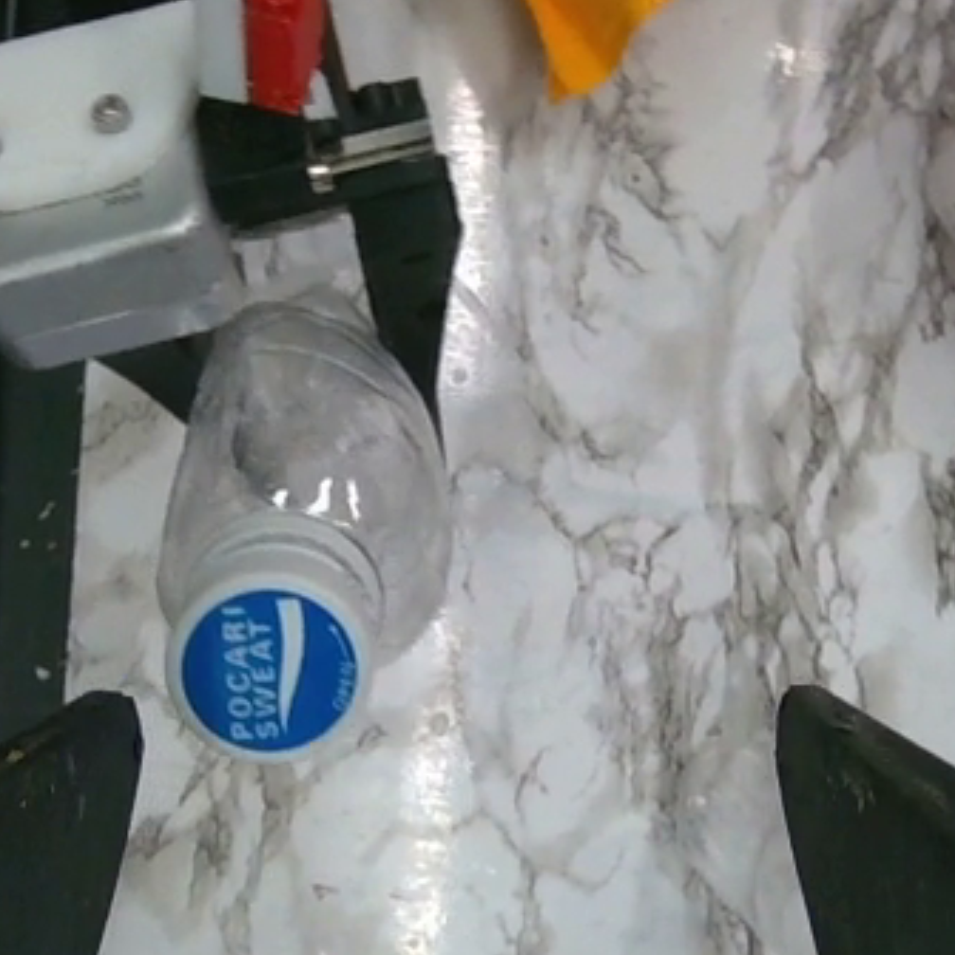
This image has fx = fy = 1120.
On which side of the bottle does the gripper appear in the picture, right or left? -> right
If the gripper travels 60 mm the way it's pointing, do its fingertips pass the point level with the bottle? -> Yes
